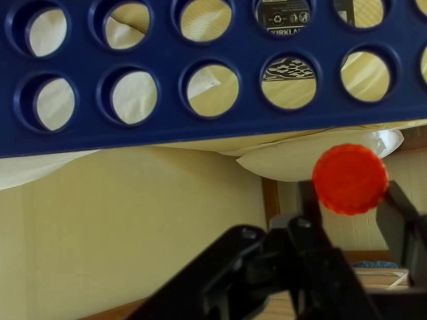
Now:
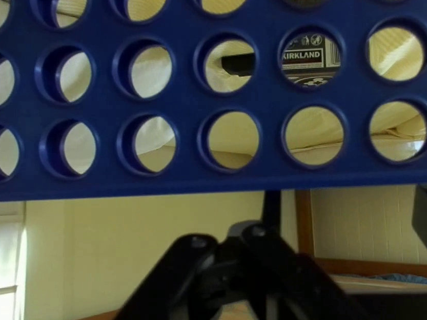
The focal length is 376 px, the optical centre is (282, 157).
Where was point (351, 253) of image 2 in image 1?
hidden
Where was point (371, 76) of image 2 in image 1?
[415, 14]
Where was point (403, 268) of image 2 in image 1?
[371, 255]
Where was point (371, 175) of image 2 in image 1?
[418, 105]
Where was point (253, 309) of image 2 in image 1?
on the gripper
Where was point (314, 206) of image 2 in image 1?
[282, 201]
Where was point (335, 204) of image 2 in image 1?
hidden
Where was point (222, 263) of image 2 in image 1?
on the gripper
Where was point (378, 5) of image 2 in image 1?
out of view
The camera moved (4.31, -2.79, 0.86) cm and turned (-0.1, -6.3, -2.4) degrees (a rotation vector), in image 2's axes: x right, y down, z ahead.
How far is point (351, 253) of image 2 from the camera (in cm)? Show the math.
Match in image 1: hidden, so can't triangulate
Depth: about 193.0 cm
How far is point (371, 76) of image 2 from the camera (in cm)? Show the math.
Match in image 1: (415, 14)
Lens distortion: small
With the camera's turn undone = (415, 14) rotated by (0.1, 6.3, 2.4) degrees = (470, 13)
Parallax in x = 470 - 371 = 99 px
Pixels from centre = 470 - 282 = 188 px
Depth = (focal length * move right - pixels from centre * move ahead) / parallax = (376 * 4.31 - 188 * 0.86) / 99 = (1620.56 - 161.68) / 99 = 1458.88 / 99 = 14.7 cm
